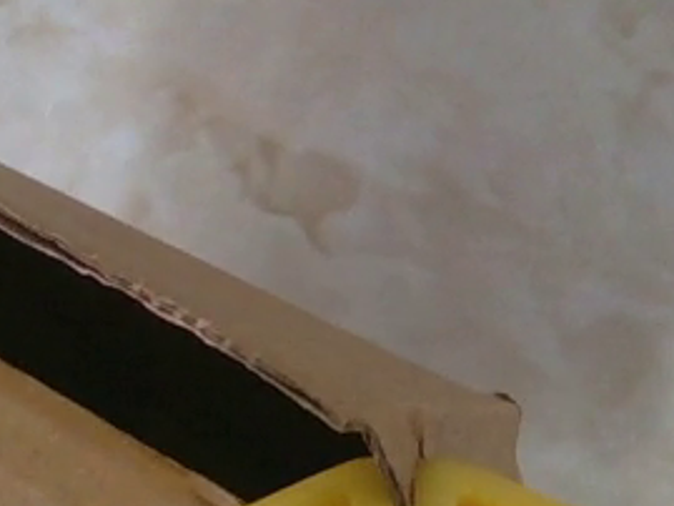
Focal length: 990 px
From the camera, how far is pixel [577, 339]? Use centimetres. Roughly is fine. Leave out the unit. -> 27
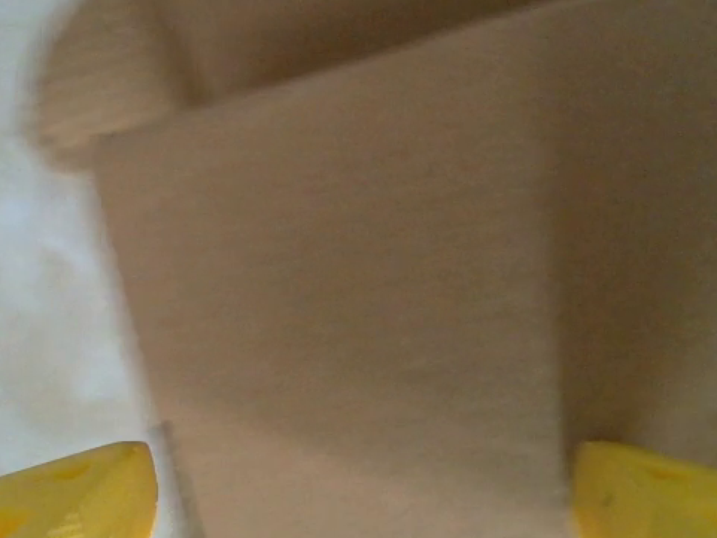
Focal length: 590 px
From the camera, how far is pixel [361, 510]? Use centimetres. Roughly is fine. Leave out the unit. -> 10
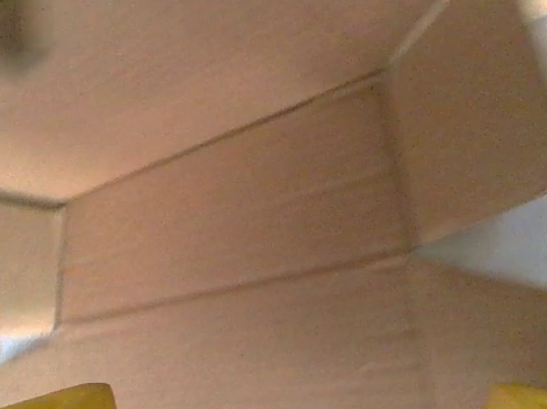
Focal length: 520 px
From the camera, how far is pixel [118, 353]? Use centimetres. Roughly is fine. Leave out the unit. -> 18
